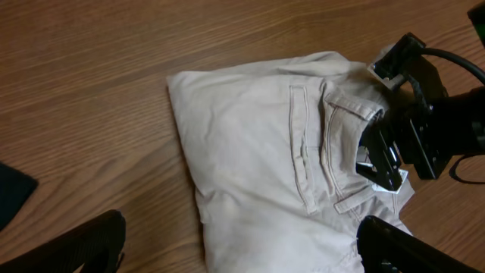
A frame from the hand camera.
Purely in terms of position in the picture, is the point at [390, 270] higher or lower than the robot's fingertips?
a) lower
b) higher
a

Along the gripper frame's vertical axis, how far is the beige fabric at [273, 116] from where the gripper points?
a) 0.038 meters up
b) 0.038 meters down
b

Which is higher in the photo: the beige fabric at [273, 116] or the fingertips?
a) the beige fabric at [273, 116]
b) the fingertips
a

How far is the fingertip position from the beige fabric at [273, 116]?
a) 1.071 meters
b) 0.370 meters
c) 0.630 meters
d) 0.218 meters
d

